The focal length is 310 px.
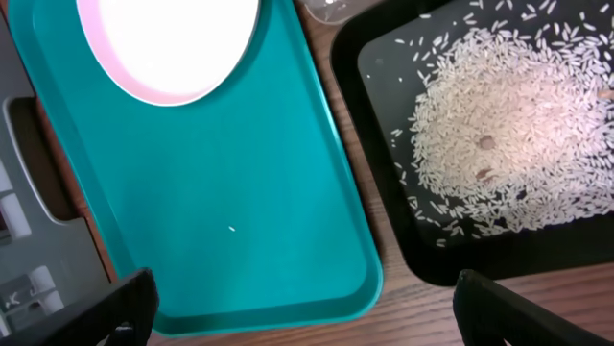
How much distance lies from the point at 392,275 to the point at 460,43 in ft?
0.611

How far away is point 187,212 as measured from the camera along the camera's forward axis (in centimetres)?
32.2

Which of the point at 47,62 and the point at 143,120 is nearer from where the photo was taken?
the point at 143,120

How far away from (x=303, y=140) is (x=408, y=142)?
0.083m

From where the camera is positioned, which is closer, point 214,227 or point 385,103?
point 385,103

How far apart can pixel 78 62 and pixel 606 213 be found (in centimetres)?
47.9

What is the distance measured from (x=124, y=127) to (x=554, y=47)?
0.372m

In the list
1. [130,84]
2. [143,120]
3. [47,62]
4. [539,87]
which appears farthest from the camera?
[47,62]

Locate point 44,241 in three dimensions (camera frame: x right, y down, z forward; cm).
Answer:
(-29.1, 7.8, 34.5)

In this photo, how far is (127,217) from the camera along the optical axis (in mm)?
355

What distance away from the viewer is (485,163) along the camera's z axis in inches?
8.56

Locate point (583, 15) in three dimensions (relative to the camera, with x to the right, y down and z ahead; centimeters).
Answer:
(16.6, -9.2, 18.3)

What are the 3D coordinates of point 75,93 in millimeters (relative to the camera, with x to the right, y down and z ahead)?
(-252, -86, 339)

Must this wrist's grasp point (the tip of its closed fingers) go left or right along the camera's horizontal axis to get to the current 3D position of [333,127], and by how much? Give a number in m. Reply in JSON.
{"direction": "right", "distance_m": 0.022}

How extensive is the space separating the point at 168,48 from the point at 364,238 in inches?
9.50

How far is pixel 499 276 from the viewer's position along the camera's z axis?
19.8cm

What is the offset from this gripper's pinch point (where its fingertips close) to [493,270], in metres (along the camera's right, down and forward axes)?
(0.126, 0.031, 0.110)

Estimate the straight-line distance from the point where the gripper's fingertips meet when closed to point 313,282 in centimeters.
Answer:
20.6

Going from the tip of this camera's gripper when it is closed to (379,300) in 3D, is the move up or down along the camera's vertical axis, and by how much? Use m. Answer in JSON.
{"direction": "down", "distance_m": 0.079}

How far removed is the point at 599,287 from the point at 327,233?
196 mm

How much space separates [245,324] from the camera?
12.39 inches

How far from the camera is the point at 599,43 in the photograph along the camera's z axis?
184mm

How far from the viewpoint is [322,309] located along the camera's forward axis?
285mm

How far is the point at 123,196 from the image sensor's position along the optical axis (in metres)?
0.349

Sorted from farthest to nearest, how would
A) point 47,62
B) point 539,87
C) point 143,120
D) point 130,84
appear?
1. point 47,62
2. point 143,120
3. point 130,84
4. point 539,87

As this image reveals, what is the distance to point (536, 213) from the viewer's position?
0.704ft

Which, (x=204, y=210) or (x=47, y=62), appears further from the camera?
(x=47, y=62)
